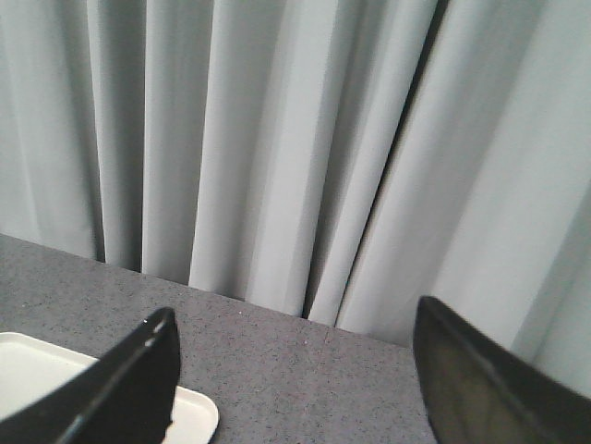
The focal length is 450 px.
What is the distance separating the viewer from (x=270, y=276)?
687mm

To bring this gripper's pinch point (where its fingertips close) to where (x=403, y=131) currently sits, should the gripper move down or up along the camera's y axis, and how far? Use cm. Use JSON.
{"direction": "up", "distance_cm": 13.2}

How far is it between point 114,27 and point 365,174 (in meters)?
0.375

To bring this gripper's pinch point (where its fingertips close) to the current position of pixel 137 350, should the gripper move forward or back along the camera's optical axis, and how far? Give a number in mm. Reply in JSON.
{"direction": "back", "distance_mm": 27}

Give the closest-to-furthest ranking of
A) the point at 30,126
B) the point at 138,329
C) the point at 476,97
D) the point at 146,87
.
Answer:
the point at 138,329, the point at 476,97, the point at 146,87, the point at 30,126

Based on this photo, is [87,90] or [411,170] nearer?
[411,170]

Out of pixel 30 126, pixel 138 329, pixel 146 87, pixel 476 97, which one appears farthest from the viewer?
pixel 30 126

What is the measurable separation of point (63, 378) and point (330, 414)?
305 mm

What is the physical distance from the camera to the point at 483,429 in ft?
0.254

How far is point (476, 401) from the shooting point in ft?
0.263

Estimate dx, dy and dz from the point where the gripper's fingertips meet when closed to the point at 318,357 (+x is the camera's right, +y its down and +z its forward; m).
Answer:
(0.031, 0.165, 0.499)

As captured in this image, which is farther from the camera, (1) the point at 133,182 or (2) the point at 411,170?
(1) the point at 133,182

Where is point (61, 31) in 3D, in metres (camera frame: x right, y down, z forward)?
(-0.313, -0.242, 0.621)

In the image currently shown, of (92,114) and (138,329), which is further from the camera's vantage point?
(92,114)

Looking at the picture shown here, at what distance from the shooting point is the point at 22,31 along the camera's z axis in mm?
606

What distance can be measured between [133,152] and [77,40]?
6.58 inches

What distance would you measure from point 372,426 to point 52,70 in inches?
24.37

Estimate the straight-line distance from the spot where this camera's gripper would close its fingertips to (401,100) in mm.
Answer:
480

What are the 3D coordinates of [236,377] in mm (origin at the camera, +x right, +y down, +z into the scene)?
(-69, 204, 560)

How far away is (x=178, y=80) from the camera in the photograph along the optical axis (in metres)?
0.625

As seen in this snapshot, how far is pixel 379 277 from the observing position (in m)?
0.639

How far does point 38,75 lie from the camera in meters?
0.630

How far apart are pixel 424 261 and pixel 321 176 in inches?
7.62

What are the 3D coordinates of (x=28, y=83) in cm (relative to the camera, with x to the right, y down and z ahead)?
(-36.7, -17.7, 63.6)

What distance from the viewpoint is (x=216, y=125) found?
60.1 centimetres

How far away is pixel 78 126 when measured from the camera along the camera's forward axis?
0.677 meters

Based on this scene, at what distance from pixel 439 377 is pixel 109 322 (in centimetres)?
59.5
